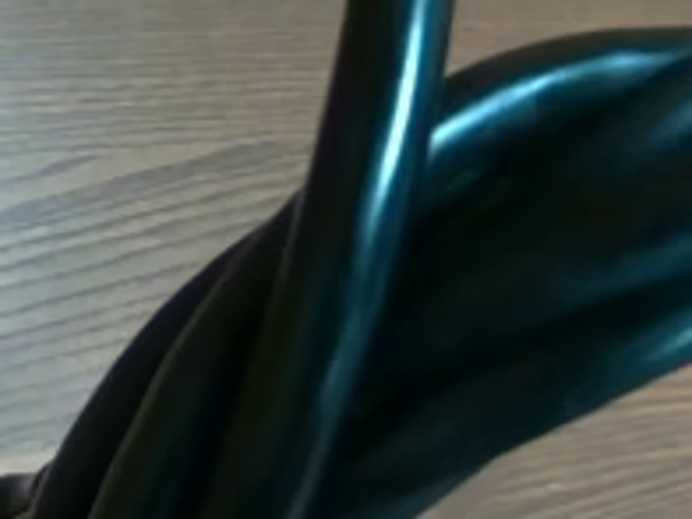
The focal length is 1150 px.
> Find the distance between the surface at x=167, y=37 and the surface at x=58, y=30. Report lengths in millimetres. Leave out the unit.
55
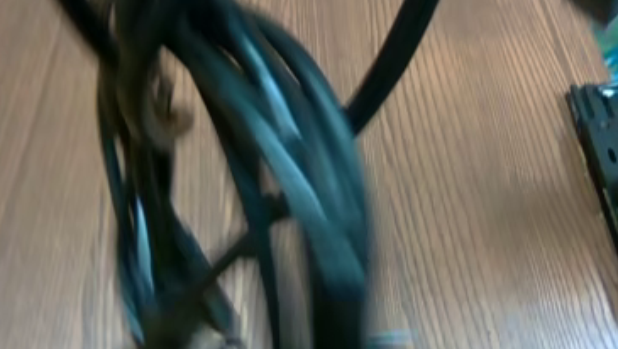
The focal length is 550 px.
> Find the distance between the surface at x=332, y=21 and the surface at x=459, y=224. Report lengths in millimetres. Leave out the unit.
289
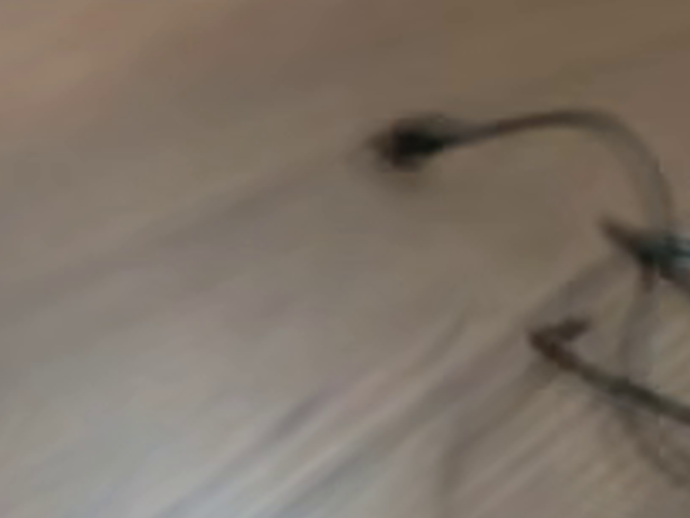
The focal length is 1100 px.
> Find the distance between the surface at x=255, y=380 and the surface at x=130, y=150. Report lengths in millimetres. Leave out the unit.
116
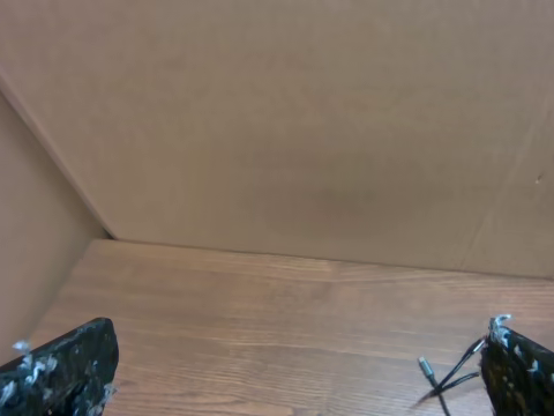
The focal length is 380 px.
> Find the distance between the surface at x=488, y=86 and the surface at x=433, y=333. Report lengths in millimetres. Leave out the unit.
382
